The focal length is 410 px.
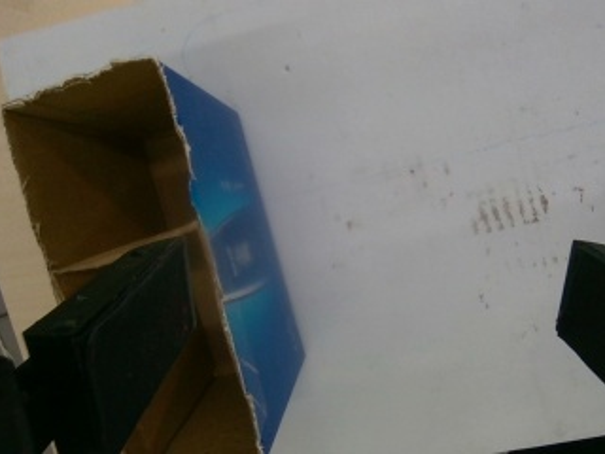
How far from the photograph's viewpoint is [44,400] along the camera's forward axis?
0.065 meters

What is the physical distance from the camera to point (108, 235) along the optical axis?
1.040 feet

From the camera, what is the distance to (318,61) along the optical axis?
0.377m

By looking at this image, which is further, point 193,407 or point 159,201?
point 159,201

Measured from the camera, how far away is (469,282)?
382 millimetres

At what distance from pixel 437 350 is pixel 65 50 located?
466 mm

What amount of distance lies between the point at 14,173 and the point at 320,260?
33.2 cm

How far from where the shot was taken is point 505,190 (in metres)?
0.367

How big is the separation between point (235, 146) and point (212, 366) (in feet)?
0.728

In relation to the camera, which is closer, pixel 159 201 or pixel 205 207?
pixel 205 207

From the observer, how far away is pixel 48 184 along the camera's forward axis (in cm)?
26.6

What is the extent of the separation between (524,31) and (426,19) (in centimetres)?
8.8

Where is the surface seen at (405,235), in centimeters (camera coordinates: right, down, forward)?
(9.8, 0.8, 38.5)

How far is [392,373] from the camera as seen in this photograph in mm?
402

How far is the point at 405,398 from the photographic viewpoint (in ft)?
1.324

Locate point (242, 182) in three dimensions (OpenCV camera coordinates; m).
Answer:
(-0.049, -0.037, 0.343)

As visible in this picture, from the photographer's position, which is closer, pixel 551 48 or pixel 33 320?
pixel 551 48
